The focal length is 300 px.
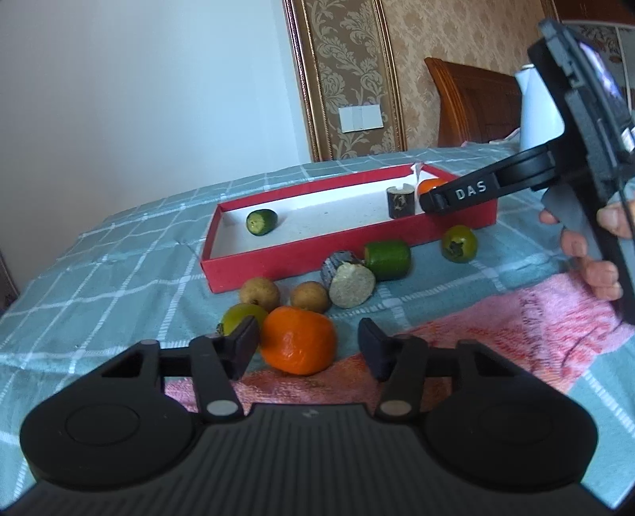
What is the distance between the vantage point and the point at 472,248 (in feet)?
0.742

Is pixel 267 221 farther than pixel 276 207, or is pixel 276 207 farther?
pixel 276 207

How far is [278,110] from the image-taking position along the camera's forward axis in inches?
36.29

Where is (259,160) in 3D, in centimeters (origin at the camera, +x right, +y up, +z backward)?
(-16.8, 30.4, -95.7)

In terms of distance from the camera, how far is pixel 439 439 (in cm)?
4.6

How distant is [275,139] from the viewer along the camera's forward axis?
3.128 ft

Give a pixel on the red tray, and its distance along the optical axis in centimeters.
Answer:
(277,262), 24.9 centimeters

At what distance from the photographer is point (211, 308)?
0.779 ft

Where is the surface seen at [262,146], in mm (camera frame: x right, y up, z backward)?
(-157, 353, -945)

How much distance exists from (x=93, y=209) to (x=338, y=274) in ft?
3.096

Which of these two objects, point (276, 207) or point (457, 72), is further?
point (457, 72)

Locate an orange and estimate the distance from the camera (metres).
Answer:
[299,339], 0.144 metres

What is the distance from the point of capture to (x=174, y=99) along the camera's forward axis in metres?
0.773

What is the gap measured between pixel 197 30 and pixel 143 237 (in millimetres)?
746

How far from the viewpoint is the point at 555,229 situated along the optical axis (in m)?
0.255

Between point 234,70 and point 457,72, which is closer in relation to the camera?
point 234,70

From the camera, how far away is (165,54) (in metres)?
0.703

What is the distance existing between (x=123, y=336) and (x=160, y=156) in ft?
2.561

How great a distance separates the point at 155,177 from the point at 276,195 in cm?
63.5
